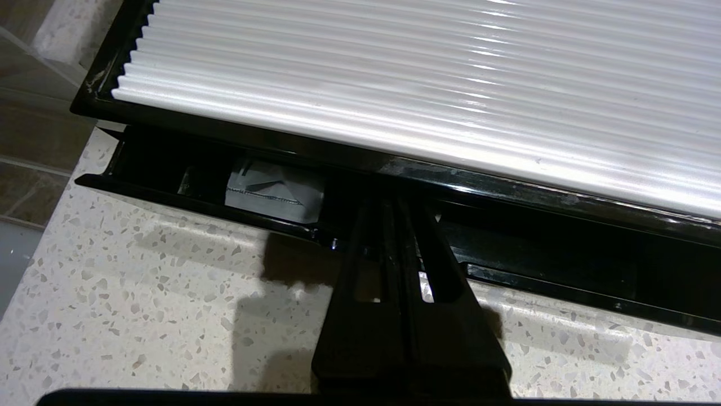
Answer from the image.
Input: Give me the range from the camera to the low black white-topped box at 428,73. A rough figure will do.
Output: 11 centimetres
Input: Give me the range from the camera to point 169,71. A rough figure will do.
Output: 11 centimetres
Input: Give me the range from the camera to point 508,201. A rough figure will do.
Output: 10 centimetres
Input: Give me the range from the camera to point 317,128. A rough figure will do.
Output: 11 centimetres
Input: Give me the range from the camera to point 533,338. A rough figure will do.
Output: 15 centimetres
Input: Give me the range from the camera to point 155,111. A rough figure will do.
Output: 11 centimetres
